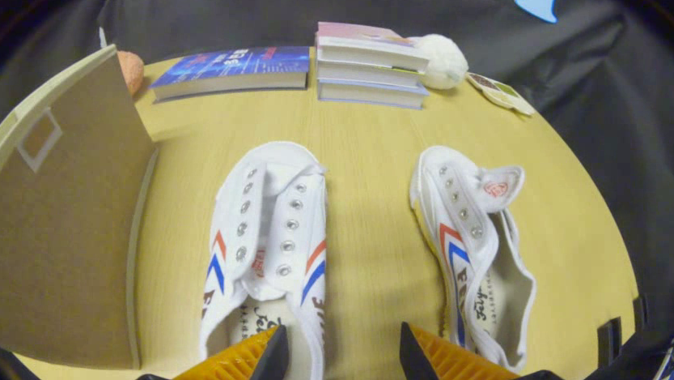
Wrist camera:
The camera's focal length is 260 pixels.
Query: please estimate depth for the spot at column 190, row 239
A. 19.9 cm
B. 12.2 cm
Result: A. 19.9 cm
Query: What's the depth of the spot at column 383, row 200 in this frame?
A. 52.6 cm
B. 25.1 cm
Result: B. 25.1 cm
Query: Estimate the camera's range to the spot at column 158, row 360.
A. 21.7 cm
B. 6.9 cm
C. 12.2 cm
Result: C. 12.2 cm
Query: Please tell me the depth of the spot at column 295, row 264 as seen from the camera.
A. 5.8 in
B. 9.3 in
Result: A. 5.8 in
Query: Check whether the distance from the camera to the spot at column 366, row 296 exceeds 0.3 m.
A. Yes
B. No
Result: B. No
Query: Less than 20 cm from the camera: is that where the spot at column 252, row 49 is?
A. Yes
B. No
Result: B. No
